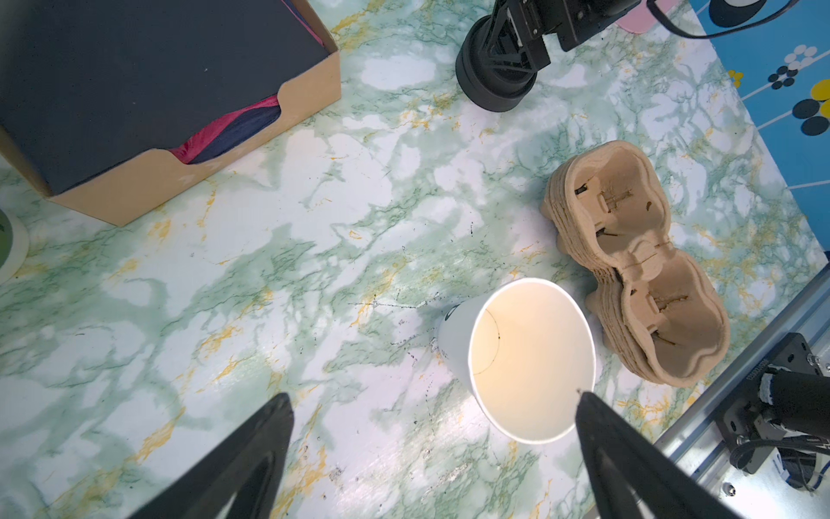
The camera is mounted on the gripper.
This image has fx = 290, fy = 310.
> For a straight-on approach to the cardboard tray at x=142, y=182, what lateral and vertical repositioning does the gripper need first?
[A] 20.0cm to the right, 3.2cm down
[B] 20.0cm to the left, 3.2cm up
[C] 20.0cm to the left, 3.2cm down
[D] 20.0cm to the right, 3.2cm up
B
> gap between jaw tips and the white paper cup at x=494, y=327?
[A] 20.5cm
[B] 4.3cm
[C] 9.4cm
A
> how far do I still have to push forward to be even with the cardboard tray
[A] 25.8cm
[B] 13.6cm
B
